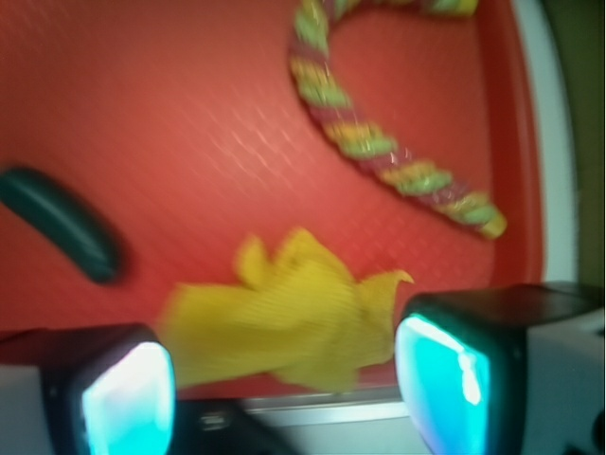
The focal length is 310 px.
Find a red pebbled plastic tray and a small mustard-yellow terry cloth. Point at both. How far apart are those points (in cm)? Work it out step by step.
Red pebbled plastic tray: pixel (170, 114), depth ≈ 16.8 cm
Small mustard-yellow terry cloth: pixel (283, 322), depth ≈ 16.6 cm
Difference in the image plane ≈ 12.8 cm
Depth difference = 16.8 - 16.6 = 0.2 cm
Total distance = sqrt(difference in the image plane^2 + depth difference^2) = sqrt(12.8^2 + 0.2^2) = 12.8 cm
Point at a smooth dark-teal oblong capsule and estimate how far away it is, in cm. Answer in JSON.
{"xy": [62, 227], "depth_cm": 14.9}
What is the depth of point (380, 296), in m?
0.17
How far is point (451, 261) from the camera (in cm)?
18.4
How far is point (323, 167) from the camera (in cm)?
17.6
